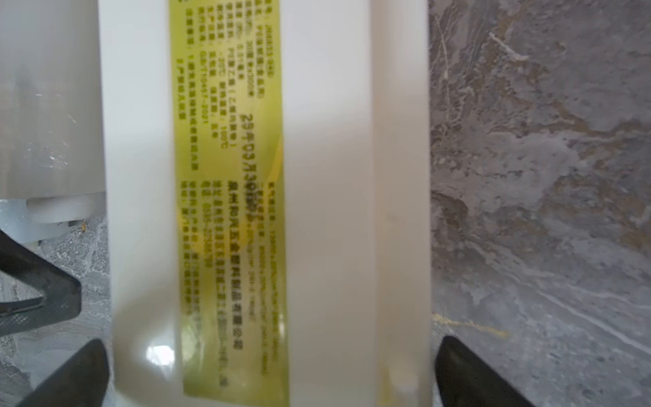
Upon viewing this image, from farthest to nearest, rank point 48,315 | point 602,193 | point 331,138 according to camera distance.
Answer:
point 602,193 → point 48,315 → point 331,138

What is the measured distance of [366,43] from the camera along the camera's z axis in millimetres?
75

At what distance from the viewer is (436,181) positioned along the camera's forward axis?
0.16 m

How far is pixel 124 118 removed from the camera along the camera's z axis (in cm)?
8.1

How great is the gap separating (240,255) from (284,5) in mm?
58

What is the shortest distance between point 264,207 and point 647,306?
152 mm

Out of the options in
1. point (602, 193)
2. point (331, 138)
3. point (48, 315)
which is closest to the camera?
point (331, 138)

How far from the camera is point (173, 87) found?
0.08m

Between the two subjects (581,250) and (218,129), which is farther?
(581,250)

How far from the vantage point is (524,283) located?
0.518 ft

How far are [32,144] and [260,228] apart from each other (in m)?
0.15

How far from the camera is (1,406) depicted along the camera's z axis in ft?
0.92

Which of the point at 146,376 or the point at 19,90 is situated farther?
the point at 19,90

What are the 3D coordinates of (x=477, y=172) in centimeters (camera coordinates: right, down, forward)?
(6.4, -1.3, 15.6)

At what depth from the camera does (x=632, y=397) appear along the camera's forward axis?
0.15 meters

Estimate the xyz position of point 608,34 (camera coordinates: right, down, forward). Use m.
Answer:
(0.104, -0.060, 0.138)

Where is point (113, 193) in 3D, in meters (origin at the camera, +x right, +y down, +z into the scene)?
(-0.058, -0.002, 0.084)

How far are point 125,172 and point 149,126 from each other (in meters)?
0.01

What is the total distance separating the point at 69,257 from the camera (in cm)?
23.0

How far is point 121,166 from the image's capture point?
0.08 metres

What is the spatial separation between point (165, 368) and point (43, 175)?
0.13 meters

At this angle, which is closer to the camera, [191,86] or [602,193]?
[191,86]
